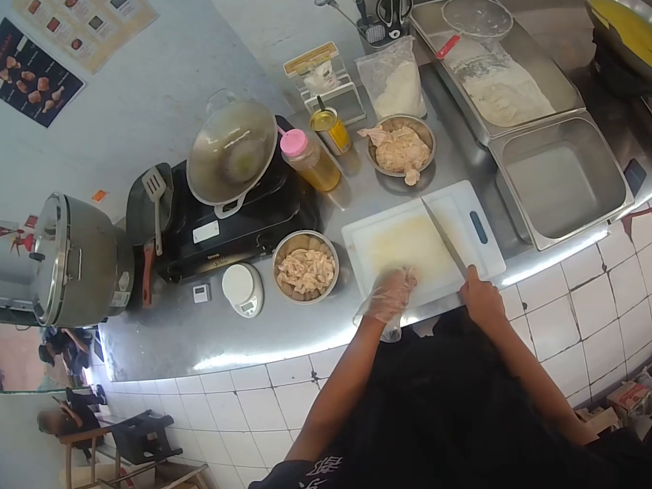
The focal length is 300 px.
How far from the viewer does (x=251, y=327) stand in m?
0.795

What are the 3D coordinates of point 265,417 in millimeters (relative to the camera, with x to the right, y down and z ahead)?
(-416, 1112, 1633)

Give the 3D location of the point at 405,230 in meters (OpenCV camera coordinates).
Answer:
(0.187, -0.032, 0.677)

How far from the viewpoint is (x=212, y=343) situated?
0.832 meters

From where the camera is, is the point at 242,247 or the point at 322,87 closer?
the point at 322,87

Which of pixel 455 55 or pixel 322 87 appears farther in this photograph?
pixel 455 55

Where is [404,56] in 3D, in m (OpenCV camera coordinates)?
(0.173, -0.439, 0.569)

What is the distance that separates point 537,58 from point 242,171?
0.957m

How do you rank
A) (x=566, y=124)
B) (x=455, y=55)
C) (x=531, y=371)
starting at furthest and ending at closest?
(x=455, y=55) → (x=566, y=124) → (x=531, y=371)

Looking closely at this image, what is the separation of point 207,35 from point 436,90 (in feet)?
2.446

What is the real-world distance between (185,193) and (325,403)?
716 millimetres

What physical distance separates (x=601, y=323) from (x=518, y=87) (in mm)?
1363

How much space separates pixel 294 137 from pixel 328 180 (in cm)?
18.4

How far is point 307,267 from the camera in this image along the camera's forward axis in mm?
724

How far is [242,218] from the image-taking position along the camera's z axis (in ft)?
2.508

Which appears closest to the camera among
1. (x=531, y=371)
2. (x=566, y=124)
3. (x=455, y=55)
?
(x=531, y=371)

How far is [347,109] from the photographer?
95.3 centimetres

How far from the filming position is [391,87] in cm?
65.4

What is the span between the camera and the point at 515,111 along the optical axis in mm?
607

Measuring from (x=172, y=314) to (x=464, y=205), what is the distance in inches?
37.76

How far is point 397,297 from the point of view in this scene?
1.831 feet

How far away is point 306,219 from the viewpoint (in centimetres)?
74.5

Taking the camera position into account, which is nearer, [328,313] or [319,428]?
[319,428]
